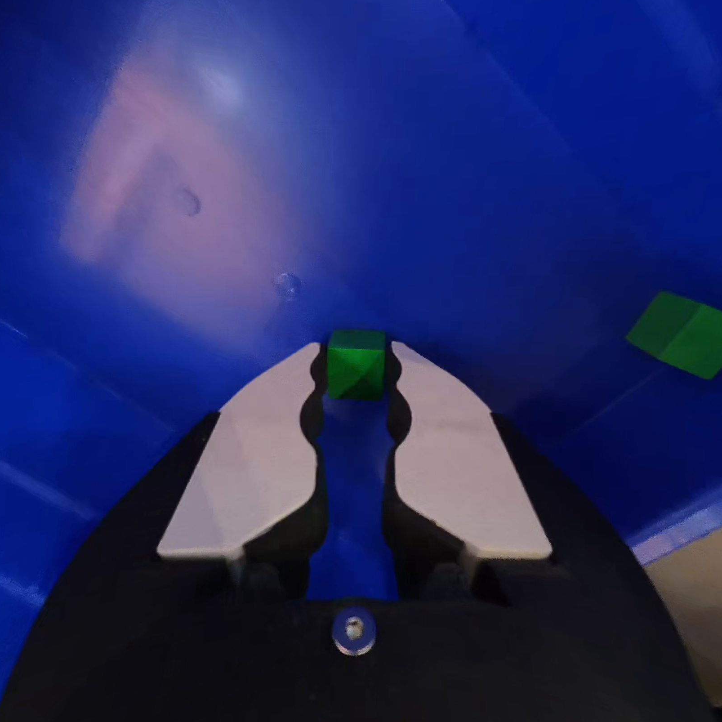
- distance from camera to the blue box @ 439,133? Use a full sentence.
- The depth of the blue box @ 439,133 is 0.118 meters.
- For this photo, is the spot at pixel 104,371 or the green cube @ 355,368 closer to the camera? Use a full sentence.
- Of the two, the spot at pixel 104,371 and the green cube @ 355,368, the one nearest the camera is the green cube @ 355,368.
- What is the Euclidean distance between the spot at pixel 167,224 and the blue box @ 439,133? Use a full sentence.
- The distance of the spot at pixel 167,224 from the blue box @ 439,133 is about 0.099 meters.
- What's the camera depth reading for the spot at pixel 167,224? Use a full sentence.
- The spot at pixel 167,224 is at a depth of 0.134 meters.
